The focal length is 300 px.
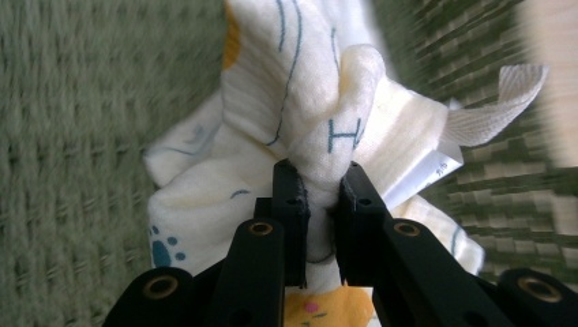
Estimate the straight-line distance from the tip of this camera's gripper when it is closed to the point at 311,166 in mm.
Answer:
24

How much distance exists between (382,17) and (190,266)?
200 mm

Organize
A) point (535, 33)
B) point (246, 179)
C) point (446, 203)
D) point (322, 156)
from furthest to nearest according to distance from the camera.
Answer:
point (446, 203)
point (535, 33)
point (246, 179)
point (322, 156)

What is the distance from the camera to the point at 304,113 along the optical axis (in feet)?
0.297

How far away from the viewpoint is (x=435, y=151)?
114 millimetres

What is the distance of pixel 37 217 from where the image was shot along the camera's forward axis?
0.134m

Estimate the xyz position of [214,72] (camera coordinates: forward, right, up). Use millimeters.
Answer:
(168, -42, 52)

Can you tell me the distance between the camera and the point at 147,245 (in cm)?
14.5

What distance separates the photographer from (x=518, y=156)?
0.151 meters

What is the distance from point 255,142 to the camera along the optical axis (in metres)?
0.115

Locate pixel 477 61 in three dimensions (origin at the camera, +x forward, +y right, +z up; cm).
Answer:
(16.6, 10.7, 5.8)

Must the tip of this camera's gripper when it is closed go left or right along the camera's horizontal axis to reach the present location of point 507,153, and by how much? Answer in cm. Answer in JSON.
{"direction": "right", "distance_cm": 10.7}

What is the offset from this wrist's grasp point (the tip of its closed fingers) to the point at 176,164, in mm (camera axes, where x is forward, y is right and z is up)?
(25, -63, 7)

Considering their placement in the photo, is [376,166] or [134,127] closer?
[376,166]

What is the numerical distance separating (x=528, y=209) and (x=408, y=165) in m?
0.091

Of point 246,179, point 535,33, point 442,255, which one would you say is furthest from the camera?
point 535,33

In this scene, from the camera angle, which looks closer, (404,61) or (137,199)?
(137,199)

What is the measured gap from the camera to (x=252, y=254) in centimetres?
6.3

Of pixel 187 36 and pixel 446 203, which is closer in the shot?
pixel 187 36

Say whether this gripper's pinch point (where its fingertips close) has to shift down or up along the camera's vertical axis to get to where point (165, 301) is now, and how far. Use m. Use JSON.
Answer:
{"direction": "down", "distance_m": 0.017}

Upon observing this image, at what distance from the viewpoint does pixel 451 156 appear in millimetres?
118

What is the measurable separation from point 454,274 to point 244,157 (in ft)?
0.265

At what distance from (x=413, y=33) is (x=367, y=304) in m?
0.190

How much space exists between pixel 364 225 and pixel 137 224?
0.118m

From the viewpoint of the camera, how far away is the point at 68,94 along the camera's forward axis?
14.6 centimetres

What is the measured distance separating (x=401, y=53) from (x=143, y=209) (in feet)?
0.621

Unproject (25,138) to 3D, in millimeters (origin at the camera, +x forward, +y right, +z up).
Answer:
(137, -123, 12)
